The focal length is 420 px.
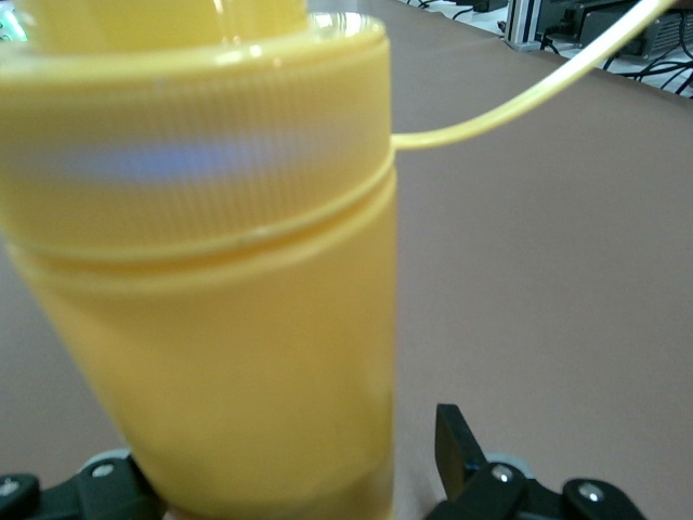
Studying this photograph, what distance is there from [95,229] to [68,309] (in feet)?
0.068

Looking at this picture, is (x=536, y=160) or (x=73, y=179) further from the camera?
(x=536, y=160)

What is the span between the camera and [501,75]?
589 millimetres

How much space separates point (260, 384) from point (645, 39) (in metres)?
0.788

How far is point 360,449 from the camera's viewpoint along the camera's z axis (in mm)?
128

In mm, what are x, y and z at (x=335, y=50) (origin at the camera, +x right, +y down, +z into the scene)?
(-3, -47, 94)

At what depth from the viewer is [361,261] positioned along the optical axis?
0.421 feet

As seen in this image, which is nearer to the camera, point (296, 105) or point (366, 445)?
point (296, 105)

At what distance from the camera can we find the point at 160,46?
0.081 meters

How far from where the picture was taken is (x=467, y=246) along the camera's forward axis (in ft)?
0.930

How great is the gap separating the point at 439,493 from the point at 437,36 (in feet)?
2.859

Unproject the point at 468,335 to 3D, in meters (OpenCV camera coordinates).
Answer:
(0.063, 0.039, 0.222)

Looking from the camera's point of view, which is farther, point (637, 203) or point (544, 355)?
point (637, 203)

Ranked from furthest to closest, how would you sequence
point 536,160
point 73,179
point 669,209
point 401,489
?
point 536,160, point 669,209, point 401,489, point 73,179

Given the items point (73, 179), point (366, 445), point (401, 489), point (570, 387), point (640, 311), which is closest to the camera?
point (73, 179)

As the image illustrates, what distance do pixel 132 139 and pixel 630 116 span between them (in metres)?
0.512

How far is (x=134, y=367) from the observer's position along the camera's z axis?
8.7 centimetres

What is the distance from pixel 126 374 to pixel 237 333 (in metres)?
0.026

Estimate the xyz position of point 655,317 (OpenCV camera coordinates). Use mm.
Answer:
(162, 30, 220)

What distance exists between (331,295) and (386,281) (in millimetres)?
65

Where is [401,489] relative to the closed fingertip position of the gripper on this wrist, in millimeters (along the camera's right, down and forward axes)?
(31, 30, 0)

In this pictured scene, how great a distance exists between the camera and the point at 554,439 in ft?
0.570

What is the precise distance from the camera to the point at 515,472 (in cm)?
10.4

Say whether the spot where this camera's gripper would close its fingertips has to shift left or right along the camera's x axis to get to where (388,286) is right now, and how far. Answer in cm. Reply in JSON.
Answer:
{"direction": "right", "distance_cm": 2.7}

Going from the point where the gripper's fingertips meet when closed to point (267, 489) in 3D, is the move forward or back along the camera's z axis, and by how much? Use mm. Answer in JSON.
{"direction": "back", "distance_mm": 55}

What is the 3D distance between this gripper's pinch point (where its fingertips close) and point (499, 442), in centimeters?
7.6

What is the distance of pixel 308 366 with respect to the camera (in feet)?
0.330
